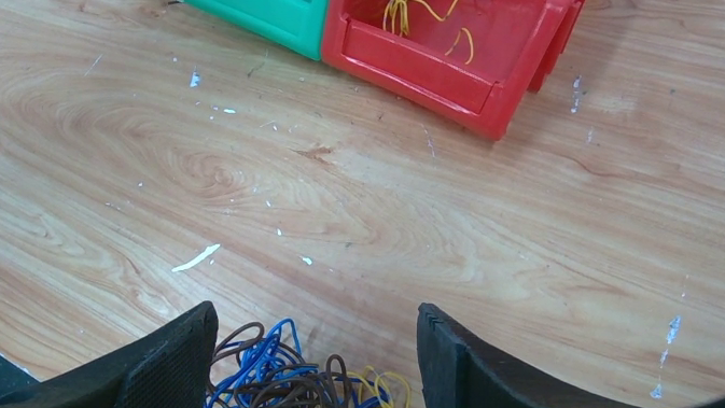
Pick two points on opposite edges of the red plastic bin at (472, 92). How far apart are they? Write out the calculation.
Actual span: about 11.8 cm
Opposite edges: (340, 69), (552, 69)
Span in pixels = 552 - 340 = 212 px
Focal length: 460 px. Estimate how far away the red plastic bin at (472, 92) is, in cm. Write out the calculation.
Distance = focal length * actual span / span in pixels = 460 * 11.8 / 212 = 25.6 cm
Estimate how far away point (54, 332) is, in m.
0.293
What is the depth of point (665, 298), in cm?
23.0
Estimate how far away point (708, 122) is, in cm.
25.2
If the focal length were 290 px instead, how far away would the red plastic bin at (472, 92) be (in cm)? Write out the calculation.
Distance = focal length * actual span / span in pixels = 290 * 11.8 / 212 = 16.1 cm
